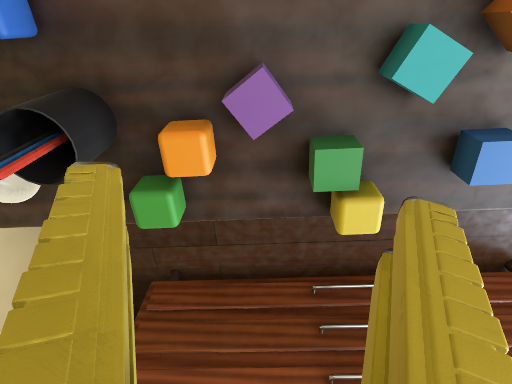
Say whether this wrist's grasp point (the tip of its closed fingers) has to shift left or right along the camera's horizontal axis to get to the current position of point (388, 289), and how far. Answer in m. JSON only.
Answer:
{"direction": "right", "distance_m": 0.053}

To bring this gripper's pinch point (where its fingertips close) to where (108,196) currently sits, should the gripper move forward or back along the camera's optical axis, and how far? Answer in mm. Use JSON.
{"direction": "back", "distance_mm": 38}

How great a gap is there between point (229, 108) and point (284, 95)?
61mm

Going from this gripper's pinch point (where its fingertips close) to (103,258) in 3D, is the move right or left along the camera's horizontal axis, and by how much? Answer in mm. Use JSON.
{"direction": "left", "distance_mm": 43}

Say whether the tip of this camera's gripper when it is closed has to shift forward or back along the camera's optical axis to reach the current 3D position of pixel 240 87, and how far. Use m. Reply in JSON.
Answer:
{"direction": "forward", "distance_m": 0.163}

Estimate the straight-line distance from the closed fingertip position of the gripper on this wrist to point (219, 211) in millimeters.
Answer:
291

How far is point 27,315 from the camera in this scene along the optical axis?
0.06 meters

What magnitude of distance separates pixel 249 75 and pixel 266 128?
0.188 feet

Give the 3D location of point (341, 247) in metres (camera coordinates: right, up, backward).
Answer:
(0.380, -0.247, -1.368)

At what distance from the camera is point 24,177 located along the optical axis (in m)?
0.31

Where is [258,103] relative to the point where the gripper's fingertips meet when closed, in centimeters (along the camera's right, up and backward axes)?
(0.1, 10.4, -17.0)

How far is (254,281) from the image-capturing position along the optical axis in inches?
52.00

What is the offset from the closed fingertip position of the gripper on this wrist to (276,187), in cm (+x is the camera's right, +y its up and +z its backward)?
(2.6, 1.9, -26.6)

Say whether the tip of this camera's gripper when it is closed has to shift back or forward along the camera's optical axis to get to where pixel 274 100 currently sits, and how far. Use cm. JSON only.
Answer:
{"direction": "forward", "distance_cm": 16.8}

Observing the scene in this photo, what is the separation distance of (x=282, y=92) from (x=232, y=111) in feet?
0.19

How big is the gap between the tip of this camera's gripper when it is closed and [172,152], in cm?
21.5

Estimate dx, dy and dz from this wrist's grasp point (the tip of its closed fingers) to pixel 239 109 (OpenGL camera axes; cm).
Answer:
(-1.9, 9.8, -17.3)

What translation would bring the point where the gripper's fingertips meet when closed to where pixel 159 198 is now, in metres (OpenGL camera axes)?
(-0.115, 0.005, -0.215)

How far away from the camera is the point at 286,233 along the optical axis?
1337 millimetres

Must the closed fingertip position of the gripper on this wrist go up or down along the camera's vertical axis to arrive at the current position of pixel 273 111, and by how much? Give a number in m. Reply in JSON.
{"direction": "up", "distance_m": 0.096}
